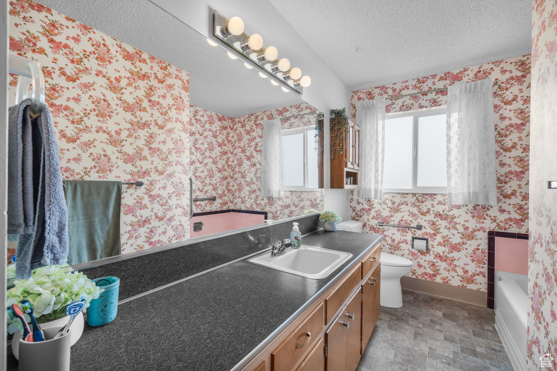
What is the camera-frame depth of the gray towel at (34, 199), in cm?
44.5
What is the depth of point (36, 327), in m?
0.514
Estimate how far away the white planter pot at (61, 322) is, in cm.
57.3
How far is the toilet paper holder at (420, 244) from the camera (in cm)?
270.3
